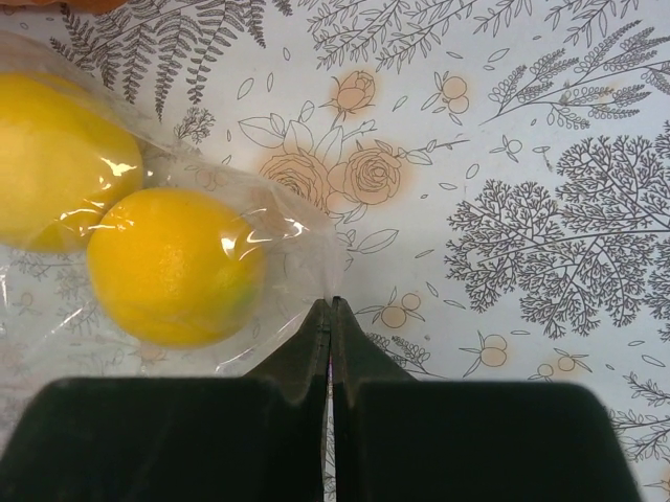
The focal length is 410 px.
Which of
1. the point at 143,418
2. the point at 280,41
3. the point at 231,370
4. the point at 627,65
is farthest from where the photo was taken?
the point at 231,370

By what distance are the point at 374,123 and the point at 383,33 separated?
40mm

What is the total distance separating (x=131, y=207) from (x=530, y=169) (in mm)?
166

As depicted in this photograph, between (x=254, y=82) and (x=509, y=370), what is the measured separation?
18.1 centimetres

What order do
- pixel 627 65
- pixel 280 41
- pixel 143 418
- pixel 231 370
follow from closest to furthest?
1. pixel 143 418
2. pixel 627 65
3. pixel 280 41
4. pixel 231 370

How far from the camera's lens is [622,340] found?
17.1 centimetres

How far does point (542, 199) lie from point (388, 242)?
6.8cm

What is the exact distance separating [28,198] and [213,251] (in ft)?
0.26

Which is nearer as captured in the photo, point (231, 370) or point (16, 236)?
point (16, 236)

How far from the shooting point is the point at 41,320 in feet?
0.80

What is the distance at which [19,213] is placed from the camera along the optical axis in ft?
0.55

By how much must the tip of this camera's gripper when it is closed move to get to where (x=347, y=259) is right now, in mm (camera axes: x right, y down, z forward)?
(7, -17, 48)

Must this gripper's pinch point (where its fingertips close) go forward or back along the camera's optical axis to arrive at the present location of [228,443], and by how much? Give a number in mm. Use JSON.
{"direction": "back", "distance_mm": 118}

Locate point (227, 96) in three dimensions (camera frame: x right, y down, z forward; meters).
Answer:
(-0.054, -0.080, 0.205)

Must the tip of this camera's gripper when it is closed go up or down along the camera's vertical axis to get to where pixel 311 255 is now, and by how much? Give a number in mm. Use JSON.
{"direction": "up", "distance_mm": 19}

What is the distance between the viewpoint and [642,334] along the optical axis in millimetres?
169

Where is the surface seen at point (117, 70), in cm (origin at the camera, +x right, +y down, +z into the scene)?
(-11.7, -10.0, 21.9)

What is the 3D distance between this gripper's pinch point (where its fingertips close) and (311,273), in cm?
4.8

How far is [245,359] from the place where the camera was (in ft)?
0.71

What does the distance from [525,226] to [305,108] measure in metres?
0.11

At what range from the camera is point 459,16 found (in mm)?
177

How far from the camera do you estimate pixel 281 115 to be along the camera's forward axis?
0.654 feet

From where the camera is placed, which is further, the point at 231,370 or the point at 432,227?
the point at 231,370

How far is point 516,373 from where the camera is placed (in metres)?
0.18

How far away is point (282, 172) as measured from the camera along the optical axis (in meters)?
0.20

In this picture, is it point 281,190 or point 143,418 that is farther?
point 281,190

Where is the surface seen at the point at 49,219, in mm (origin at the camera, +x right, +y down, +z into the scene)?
(-120, -15, 171)
